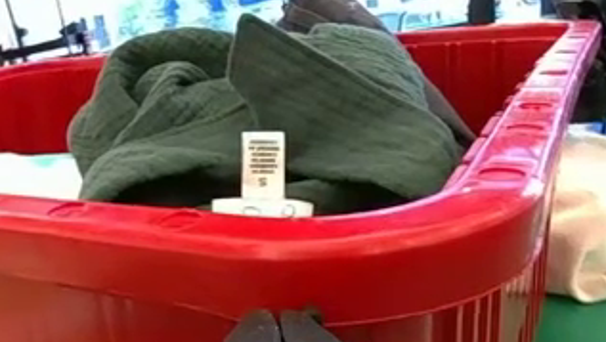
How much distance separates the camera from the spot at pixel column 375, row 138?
Approx. 26.9 cm.
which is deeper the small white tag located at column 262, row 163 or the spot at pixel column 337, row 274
The small white tag located at column 262, row 163.
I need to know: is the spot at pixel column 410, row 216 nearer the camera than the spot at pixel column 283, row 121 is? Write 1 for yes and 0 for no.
1
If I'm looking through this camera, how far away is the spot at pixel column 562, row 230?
Approx. 49.0 cm.
